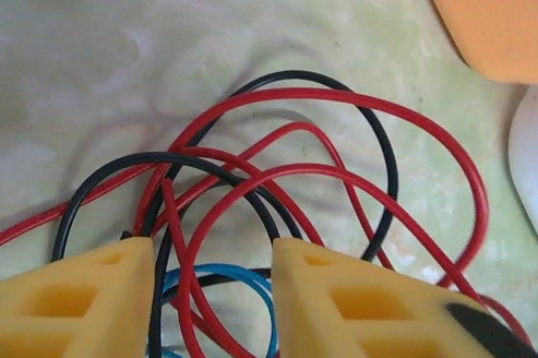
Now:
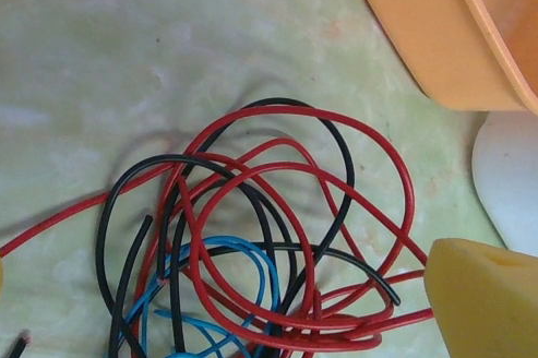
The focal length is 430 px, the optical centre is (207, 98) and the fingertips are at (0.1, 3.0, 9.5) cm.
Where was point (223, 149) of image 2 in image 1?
[221, 138]
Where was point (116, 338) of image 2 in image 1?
out of view
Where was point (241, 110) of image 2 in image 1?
[250, 91]
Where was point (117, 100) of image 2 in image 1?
[76, 76]
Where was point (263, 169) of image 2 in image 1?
[278, 173]
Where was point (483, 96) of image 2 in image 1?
out of view
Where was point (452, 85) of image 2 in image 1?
[502, 54]
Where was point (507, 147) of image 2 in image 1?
out of view
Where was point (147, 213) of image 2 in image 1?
[121, 228]
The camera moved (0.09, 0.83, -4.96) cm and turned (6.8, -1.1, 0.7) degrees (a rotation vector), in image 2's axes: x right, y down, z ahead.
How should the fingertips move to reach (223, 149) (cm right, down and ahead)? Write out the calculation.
Same point in image 1: (221, 138)
Lens distortion: small
Corrected for the turn = (221, 138) rotated by (-6.8, 1.1, -0.7) degrees = (230, 190)
Parallax in y = 190 - 149 = 41 px
Pixels from centre = 190 - 98 = 92 px
Depth = (focal length * move down - pixels from centre * move ahead) / parallax = (430 * 0.83 - 92 * (-4.96)) / 41 = (356.9 - (-456.32)) / 41 = 813.22 / 41 = 19.8 cm
Right of the camera = (x - centre x) * depth / focal length = (223 - 207) * 19.8 / 430 = 0.7 cm
Down from the camera = (y - centre y) * depth / focal length = (149 - 98) * 19.8 / 430 = 2.3 cm
From the fingertips = (right, down, depth) - fingertips = (0.7, 2.3, 19.8) - (0.1, 3.0, 9.5) = (0.6, -0.7, 10.3) cm
Would closing now pinch that exact spot? no
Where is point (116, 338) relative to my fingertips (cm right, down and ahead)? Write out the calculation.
Same point in image 1: out of view, so can't triangulate
Estimated depth: about 15.6 cm
Right of the camera = (x - centre x) * depth / focal length = (116 - 207) * 15.6 / 430 = -3.3 cm
Down from the camera = (y - centre y) * depth / focal length = (338 - 98) * 15.6 / 430 = 8.7 cm
From the fingertips = (right, down, depth) - fingertips = (-3.3, 8.7, 15.6) - (0.1, 3.0, 9.5) = (-3.4, 5.7, 6.1) cm
Would closing now pinch that exact spot? no
